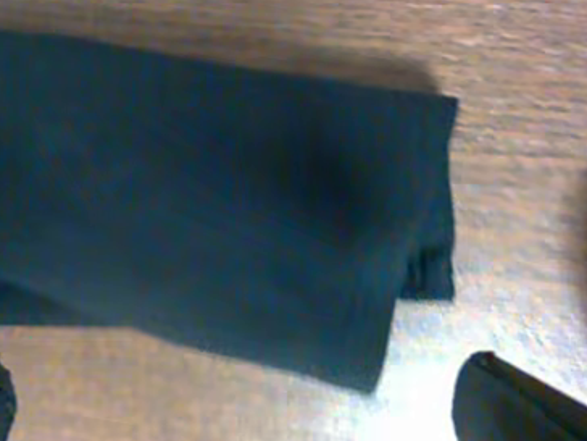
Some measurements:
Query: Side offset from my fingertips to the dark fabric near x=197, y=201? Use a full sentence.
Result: Compared with the fingertips, the dark fabric near x=197, y=201 sits off to the side by 0.9cm left.
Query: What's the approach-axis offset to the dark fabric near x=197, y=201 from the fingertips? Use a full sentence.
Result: Along where the gripper points, the separation between its tips and the dark fabric near x=197, y=201 is 5.2cm.
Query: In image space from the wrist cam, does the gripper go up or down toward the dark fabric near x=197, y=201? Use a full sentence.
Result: To be aimed dead at the dark fabric near x=197, y=201, I should move in my camera view up.
